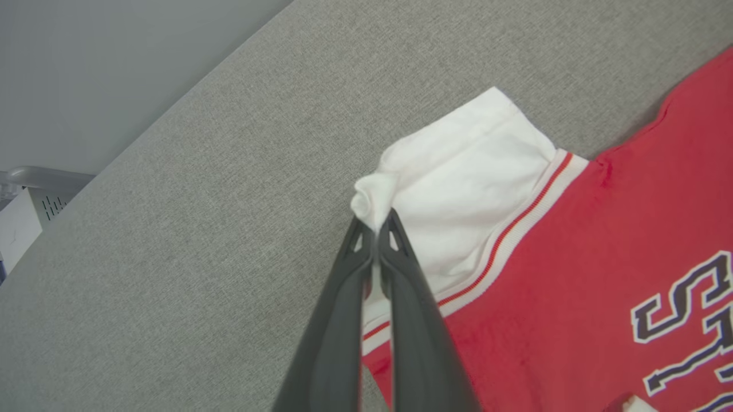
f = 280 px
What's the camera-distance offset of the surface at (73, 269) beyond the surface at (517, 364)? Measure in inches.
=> Something like 2.5 in.
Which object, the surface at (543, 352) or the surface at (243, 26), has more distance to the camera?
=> Looks like the surface at (243, 26).
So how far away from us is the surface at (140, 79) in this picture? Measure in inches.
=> The depth is 15.7 in.
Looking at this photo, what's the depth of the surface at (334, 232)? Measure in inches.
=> About 7.2 in.
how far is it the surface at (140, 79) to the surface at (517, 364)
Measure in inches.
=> approx 21.9 in
